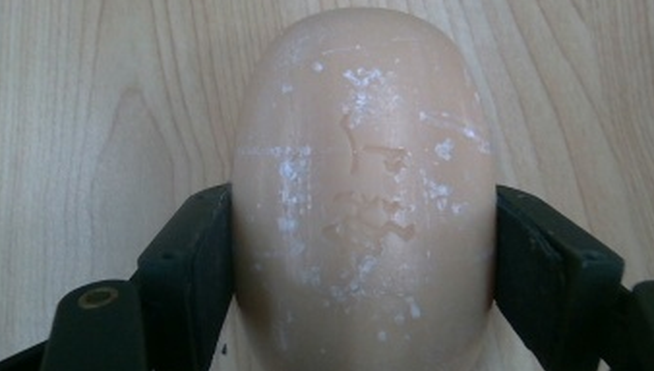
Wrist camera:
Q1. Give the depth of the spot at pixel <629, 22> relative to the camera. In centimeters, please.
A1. 12.1

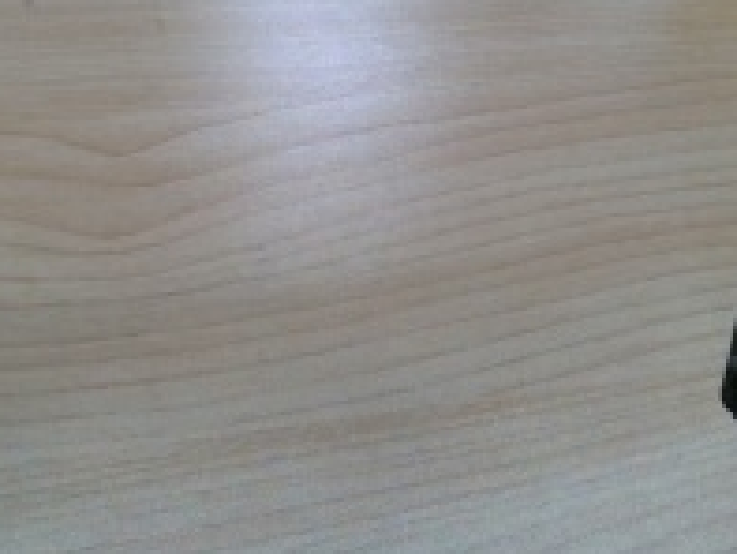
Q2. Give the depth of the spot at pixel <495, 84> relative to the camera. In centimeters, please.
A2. 21.1

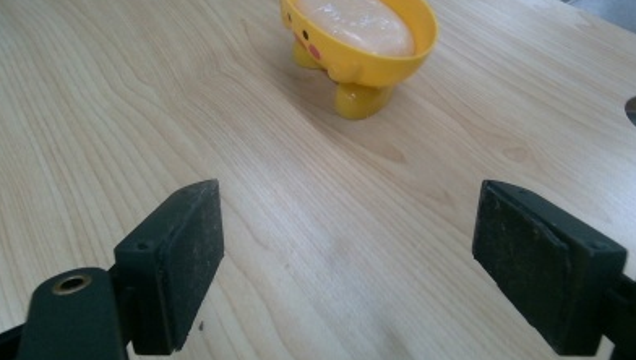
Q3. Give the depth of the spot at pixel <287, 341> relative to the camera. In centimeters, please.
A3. 15.0

